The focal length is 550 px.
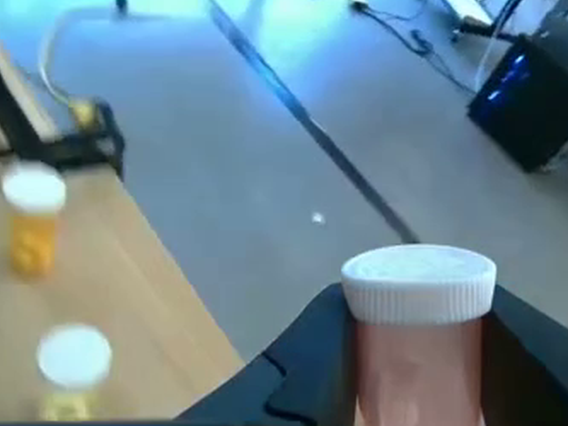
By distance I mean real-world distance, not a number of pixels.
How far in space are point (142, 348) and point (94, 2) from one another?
228.4cm

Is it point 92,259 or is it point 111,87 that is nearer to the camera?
point 92,259

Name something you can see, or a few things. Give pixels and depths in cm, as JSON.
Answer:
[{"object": "orange bottle", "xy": [36, 222], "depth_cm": 28.8}, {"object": "pink bottle", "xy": [418, 399], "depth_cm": 8.6}]

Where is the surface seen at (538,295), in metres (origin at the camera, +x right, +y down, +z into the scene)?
(0.966, 0.316, 1.994)

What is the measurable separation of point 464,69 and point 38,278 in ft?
10.046

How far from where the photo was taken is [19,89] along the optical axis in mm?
594

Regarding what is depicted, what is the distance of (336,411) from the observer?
0.246 feet

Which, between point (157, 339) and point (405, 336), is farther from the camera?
point (157, 339)

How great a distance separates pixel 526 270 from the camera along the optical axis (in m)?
2.071

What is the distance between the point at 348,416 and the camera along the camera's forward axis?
0.284 ft

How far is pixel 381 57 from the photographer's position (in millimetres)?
2803

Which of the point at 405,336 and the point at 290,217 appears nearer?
the point at 405,336

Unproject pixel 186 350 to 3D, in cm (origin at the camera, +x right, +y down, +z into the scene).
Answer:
(-5.3, 7.6, 31.9)

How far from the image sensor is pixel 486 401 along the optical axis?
0.285ft

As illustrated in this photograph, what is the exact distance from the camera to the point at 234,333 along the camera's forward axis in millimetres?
1518

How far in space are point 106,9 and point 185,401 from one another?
2288 millimetres

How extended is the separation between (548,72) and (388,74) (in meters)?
0.764

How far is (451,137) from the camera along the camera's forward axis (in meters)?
2.525
